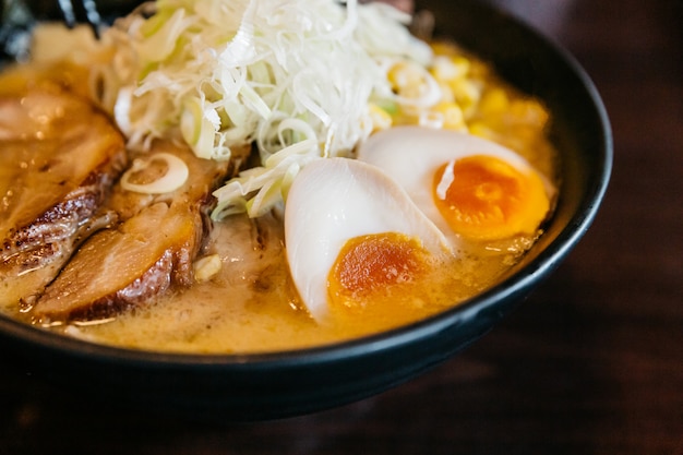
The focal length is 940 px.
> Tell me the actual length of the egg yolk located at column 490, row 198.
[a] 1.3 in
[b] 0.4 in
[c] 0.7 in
a
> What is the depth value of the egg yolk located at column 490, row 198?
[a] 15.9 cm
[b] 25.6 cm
b
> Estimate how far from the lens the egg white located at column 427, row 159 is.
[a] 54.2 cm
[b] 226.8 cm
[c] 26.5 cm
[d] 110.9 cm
c
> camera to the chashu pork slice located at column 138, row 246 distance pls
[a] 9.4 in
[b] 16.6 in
a
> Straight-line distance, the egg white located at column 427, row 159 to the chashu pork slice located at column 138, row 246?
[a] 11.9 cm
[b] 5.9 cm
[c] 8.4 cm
c
